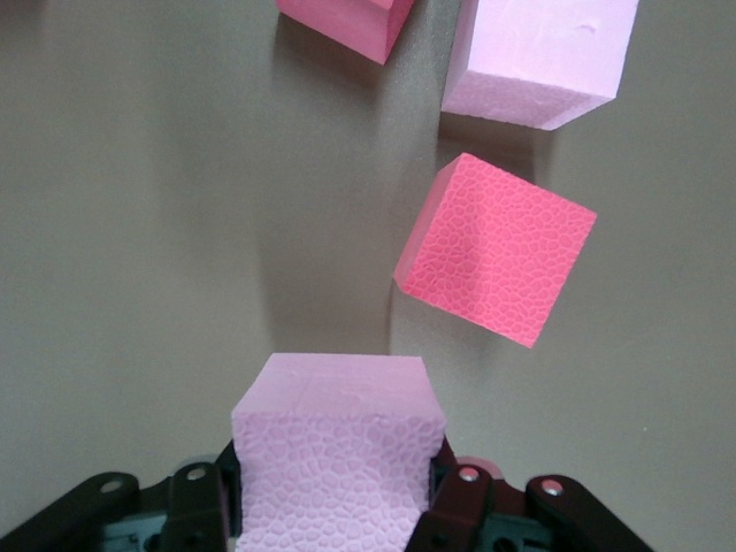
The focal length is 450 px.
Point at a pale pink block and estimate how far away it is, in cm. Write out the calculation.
Position in the image: (338, 434)
Edges: (237, 453), (435, 453)
Size in the image = 435 - 237 = 198 px
Actual size: about 5.6 cm
Distance from the camera = focal length * actual size / size in the image = 450 * 5.6 / 198 = 12.7 cm
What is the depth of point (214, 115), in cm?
22.8
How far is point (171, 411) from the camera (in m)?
0.247
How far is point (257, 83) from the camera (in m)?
0.226
